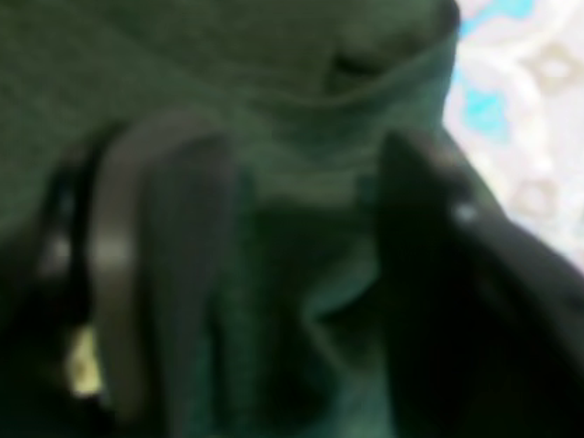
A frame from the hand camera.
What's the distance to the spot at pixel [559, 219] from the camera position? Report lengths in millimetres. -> Roughly 203mm
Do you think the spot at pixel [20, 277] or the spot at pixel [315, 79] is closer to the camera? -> The spot at pixel [20, 277]
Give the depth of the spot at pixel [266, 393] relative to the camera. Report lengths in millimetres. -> Roughly 169mm
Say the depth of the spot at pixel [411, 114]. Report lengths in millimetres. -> Roughly 173mm
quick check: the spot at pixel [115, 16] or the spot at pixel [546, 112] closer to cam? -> The spot at pixel [115, 16]
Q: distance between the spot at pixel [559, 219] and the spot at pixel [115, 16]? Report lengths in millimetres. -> Roughly 123mm
